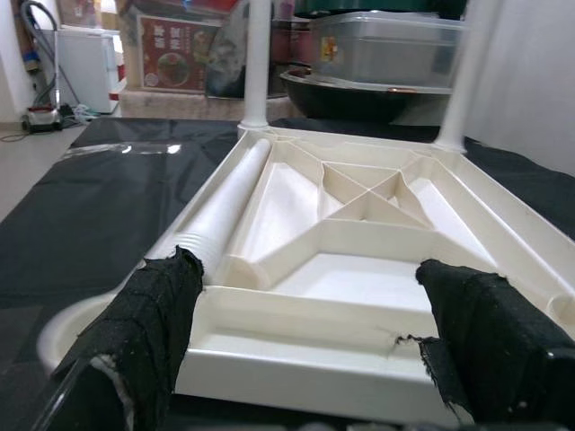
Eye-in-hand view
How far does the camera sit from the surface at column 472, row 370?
I'd estimate 3.1 inches.
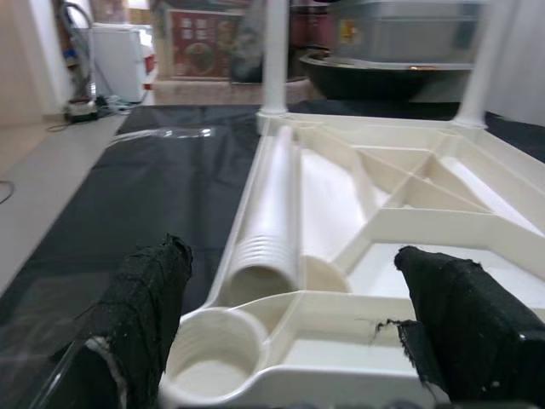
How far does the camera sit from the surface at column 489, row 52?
I'd estimate 19.8 inches.
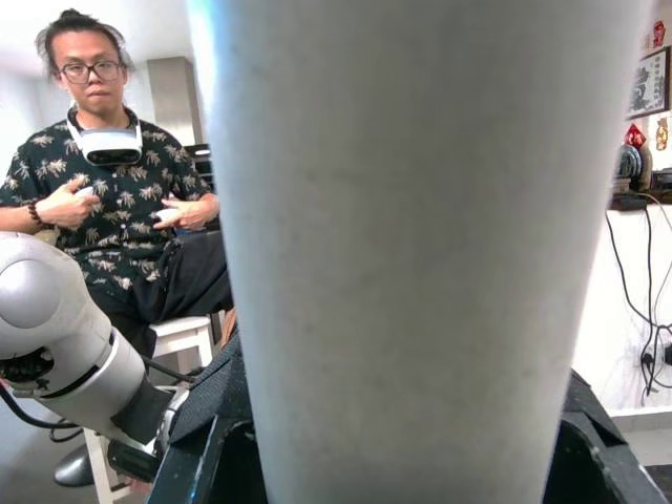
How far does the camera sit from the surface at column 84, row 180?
I'd estimate 39.7 inches.
